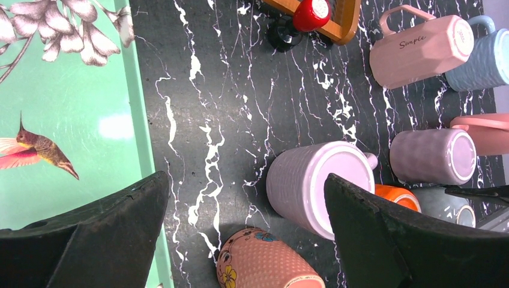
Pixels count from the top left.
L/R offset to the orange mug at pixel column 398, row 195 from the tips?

right: 17.8 cm

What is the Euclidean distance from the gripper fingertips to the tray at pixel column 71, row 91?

18.9 cm

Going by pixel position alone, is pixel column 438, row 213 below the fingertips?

yes

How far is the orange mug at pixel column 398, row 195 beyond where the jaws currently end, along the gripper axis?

6.8 cm

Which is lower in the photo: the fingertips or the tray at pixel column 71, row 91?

the fingertips

